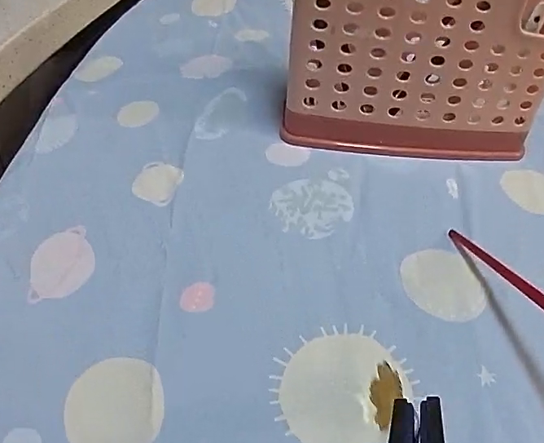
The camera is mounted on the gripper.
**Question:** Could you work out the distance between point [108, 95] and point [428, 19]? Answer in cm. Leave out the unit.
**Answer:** 25.9

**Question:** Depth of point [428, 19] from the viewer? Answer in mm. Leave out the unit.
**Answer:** 273

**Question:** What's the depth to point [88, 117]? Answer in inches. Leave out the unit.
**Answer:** 14.8

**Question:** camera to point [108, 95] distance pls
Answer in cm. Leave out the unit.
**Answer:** 39.7

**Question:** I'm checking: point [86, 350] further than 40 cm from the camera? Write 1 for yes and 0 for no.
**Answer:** 0

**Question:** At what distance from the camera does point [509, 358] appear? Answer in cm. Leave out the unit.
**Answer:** 22.3

